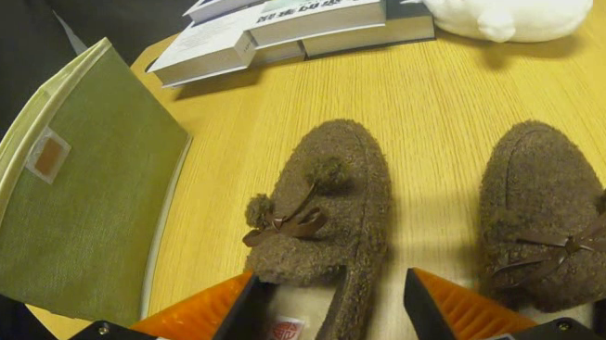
The depth of the pale wood-grain round table near column 437, row 93 exceeds that of the olive-green fabric storage box near column 80, row 203 by 5.1 centimeters.
From the camera's viewpoint, the closer of pixel column 428, row 179 and pixel column 221, row 199 is pixel column 428, row 179.
In this photo, of pixel column 227, row 36 and pixel column 238, row 10, the more distant one is pixel column 238, row 10.
